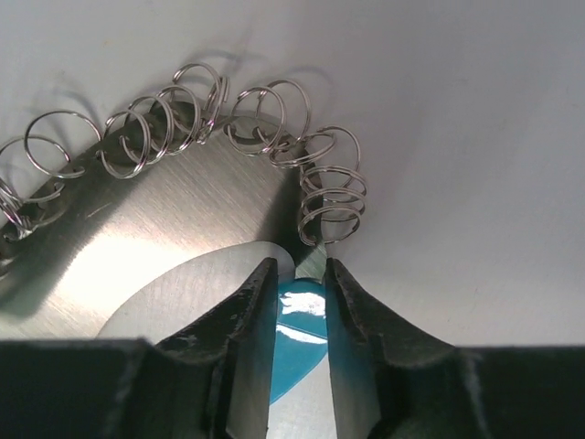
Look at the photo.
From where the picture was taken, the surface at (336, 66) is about 13.0 cm away.
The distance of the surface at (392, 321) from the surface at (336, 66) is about 8.6 cm.
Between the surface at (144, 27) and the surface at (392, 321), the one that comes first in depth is the surface at (392, 321).
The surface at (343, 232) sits 14.7 cm from the camera.
